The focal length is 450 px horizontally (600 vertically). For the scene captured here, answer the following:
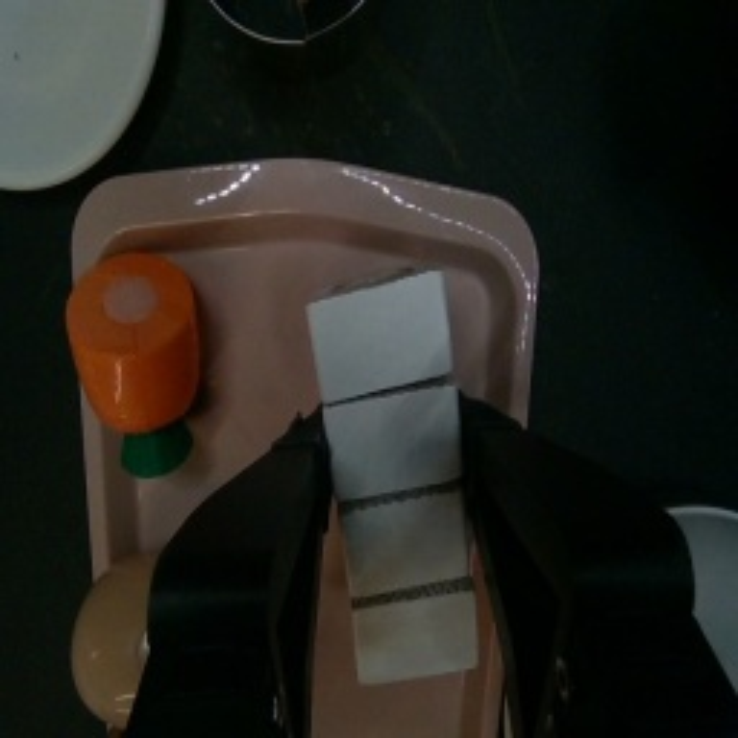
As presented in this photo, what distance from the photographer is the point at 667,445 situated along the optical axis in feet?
0.513

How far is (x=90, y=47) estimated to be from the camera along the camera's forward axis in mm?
130

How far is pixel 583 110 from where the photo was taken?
5.53 inches

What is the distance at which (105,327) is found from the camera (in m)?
0.123

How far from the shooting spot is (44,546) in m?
0.166

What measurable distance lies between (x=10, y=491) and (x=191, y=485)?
0.224ft

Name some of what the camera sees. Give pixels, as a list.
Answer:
- onion (102,641)
- pink tray (289,220)
- white sushi roll (384,335)

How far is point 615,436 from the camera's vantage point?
156 millimetres

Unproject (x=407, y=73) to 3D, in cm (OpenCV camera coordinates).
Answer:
(1.1, -6.8, 13.9)

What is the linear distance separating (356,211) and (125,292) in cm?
6.8

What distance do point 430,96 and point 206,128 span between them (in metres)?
0.070

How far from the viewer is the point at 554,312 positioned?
0.149 meters

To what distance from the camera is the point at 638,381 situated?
153mm

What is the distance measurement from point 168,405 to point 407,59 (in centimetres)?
10.5

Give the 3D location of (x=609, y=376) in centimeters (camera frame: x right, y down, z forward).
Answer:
(8.1, 0.2, 15.3)
